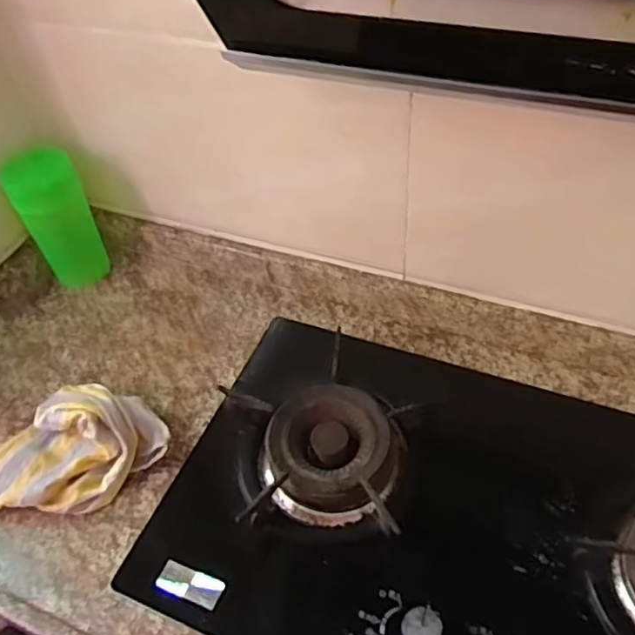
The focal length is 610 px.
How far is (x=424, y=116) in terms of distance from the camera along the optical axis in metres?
0.654

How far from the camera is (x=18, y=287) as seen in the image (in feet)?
3.025

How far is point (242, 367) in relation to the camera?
83.3cm

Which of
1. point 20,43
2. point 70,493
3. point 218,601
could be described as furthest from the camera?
point 20,43

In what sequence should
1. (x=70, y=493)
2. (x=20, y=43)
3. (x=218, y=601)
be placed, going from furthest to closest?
(x=20, y=43) > (x=70, y=493) > (x=218, y=601)

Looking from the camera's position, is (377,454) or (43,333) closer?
(377,454)

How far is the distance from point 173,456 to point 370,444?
0.245 meters

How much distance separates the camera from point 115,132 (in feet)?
2.859

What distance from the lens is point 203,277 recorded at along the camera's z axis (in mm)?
964

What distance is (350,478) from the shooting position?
0.649m

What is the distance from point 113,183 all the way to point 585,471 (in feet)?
2.504

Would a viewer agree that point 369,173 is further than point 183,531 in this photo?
Yes

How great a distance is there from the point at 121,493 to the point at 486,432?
434 millimetres

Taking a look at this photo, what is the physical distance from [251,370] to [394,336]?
0.206 metres

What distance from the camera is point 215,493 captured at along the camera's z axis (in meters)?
0.689

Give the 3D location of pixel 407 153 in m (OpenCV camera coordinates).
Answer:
(0.104, -0.190, 0.694)

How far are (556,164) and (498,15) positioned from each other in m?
0.259

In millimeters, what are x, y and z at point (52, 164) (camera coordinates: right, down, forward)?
(-363, -209, 828)

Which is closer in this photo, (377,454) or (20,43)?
(377,454)

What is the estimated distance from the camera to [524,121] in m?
0.644

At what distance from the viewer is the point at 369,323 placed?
87.6 centimetres

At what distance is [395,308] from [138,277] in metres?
0.412

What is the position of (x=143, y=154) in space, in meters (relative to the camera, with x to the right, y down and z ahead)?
(-0.257, -0.240, 0.888)
